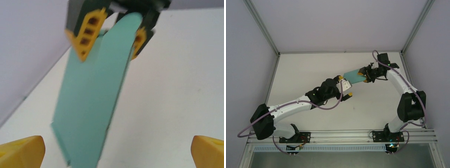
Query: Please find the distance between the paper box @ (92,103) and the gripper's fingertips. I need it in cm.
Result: 5.9
